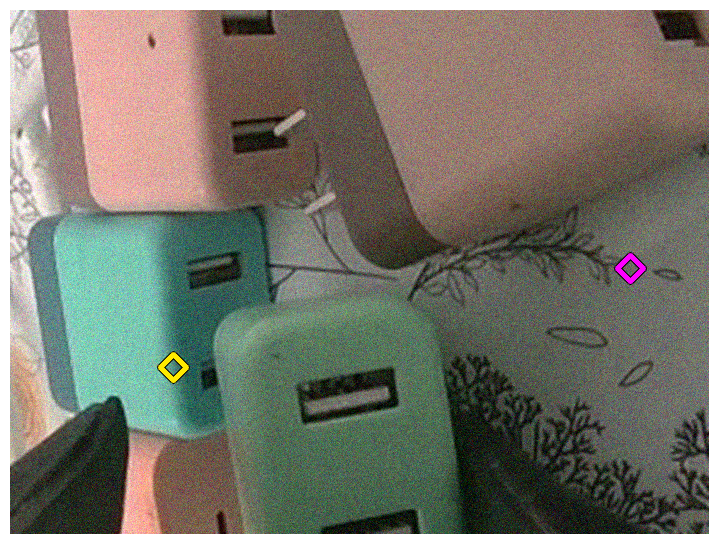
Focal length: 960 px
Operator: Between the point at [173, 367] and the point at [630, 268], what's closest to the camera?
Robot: The point at [630, 268].
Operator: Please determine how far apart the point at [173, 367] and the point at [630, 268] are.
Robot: Approx. 7.7 cm.
